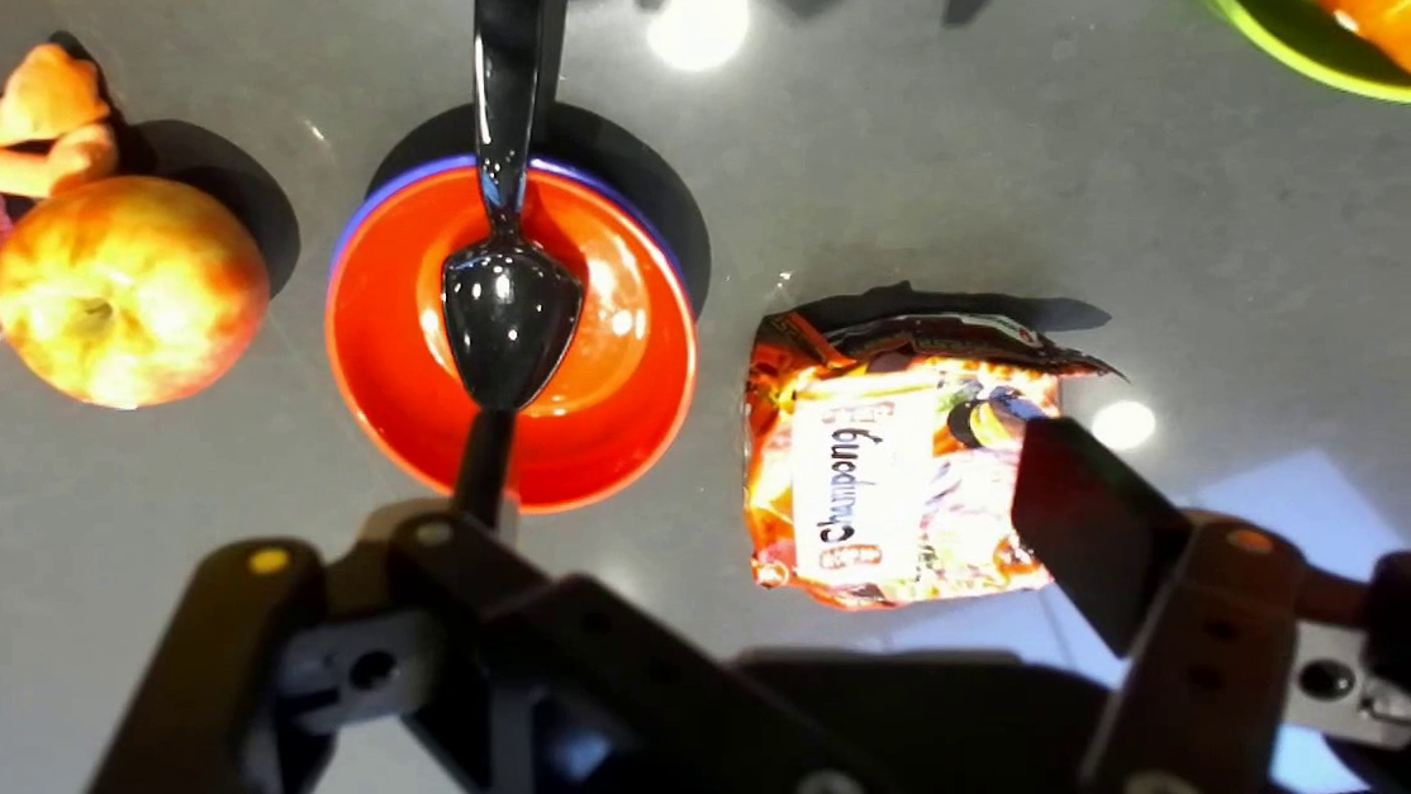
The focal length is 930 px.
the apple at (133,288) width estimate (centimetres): 8.8
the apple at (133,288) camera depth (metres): 0.314
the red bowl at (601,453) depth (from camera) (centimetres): 36.9
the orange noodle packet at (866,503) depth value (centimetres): 39.8
